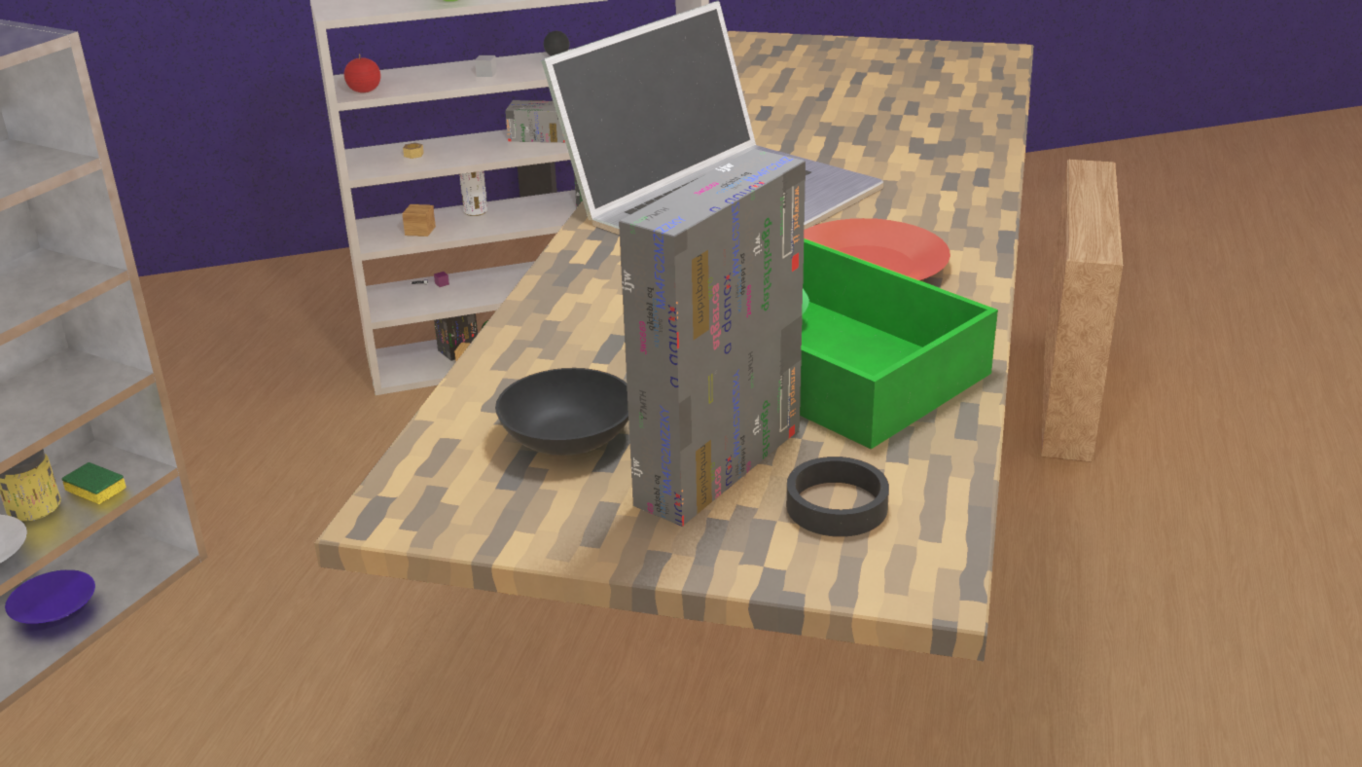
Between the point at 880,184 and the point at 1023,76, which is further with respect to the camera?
the point at 1023,76

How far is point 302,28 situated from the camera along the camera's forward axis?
346.8 cm

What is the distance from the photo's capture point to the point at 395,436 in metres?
2.926

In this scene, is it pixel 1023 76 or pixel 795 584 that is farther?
pixel 1023 76

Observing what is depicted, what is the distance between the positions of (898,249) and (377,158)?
1.585 m

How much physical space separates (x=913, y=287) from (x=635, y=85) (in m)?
0.567

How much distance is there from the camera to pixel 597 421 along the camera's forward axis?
1353 mm

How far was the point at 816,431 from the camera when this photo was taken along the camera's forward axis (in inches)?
52.58

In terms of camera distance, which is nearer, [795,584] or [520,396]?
[795,584]

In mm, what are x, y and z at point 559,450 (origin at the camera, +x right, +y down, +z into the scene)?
(-113, 62, 1273)

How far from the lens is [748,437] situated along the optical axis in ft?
4.124

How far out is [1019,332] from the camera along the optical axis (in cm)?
326.4

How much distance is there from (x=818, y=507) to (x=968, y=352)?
291 mm

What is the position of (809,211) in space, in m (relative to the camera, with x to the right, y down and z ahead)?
(0.168, -0.223, 1.775)

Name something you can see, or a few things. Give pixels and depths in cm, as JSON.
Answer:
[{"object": "laptop", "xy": [666, 119], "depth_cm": 186.4}, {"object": "bowl", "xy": [564, 410], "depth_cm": 136.8}]

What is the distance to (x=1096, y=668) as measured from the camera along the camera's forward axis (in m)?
2.253

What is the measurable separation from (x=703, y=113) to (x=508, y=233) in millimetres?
1147

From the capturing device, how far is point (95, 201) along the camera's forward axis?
2.211 metres
